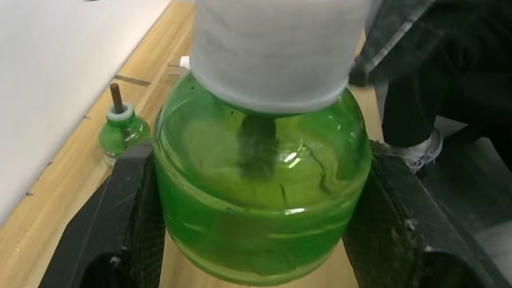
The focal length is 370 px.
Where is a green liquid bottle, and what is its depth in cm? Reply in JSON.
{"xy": [261, 190], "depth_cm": 6.1}
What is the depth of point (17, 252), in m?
0.256
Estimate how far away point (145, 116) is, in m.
0.357
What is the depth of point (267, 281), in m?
0.074
